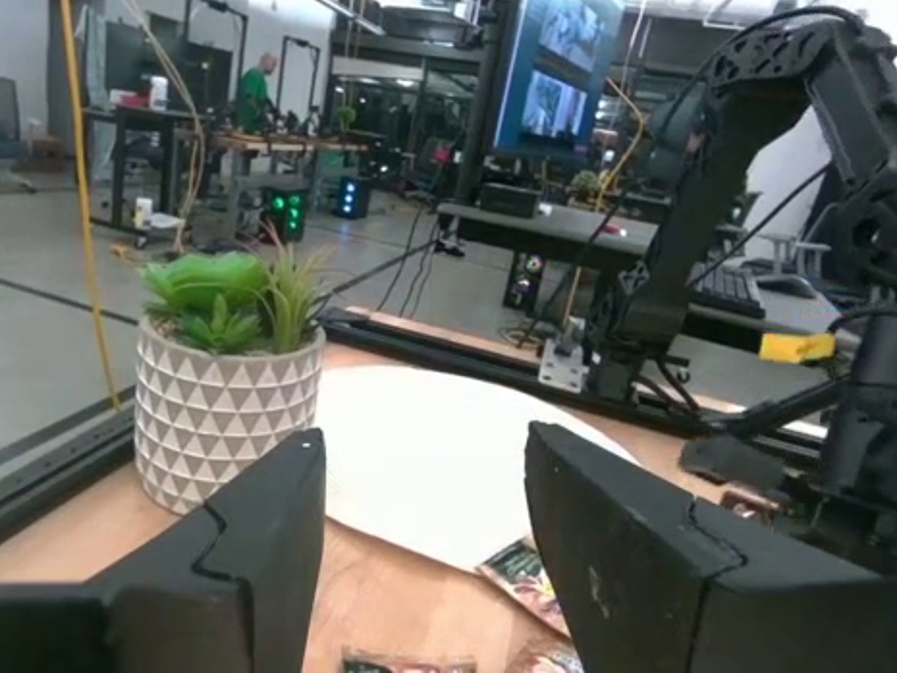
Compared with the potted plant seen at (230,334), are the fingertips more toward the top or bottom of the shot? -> bottom
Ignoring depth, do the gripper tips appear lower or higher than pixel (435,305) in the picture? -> lower
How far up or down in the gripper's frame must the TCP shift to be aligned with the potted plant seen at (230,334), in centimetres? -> 8.2 cm down
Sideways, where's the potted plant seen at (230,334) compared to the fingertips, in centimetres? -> 9.5 cm left
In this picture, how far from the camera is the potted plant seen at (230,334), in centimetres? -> 40.1 cm
